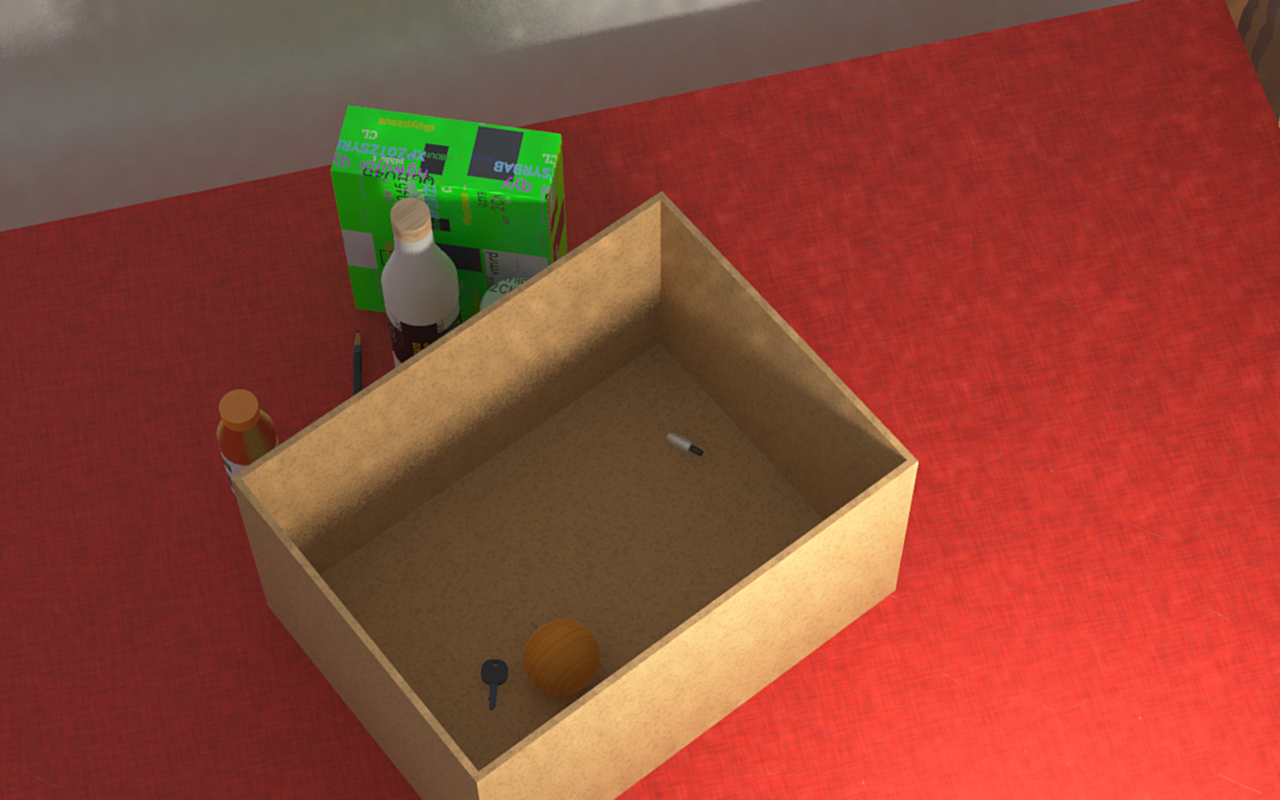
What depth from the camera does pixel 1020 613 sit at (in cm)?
217.5

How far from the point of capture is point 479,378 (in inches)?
83.59

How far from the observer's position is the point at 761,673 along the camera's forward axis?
211.5cm

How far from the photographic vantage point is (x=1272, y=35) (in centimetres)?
237.2

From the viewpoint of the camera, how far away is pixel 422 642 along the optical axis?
2.162 m

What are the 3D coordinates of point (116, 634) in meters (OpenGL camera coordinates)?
(-0.415, -0.186, -2.170)

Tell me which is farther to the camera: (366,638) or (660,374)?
(660,374)

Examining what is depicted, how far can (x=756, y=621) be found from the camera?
2.016 meters

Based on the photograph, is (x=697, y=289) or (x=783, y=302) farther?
(x=783, y=302)

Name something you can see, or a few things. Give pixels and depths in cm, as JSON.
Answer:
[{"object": "plug", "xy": [683, 443], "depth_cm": 223.6}, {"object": "box", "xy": [463, 191], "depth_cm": 212.8}]

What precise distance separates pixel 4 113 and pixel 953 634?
0.954m

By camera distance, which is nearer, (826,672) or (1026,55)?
(826,672)

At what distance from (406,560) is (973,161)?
2.013 feet

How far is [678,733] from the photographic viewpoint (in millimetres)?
2087

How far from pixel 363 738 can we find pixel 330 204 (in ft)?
1.630

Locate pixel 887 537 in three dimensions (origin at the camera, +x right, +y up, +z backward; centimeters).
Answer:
(18.7, -10.4, -207.5)

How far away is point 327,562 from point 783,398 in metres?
0.387

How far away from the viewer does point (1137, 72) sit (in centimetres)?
243.1
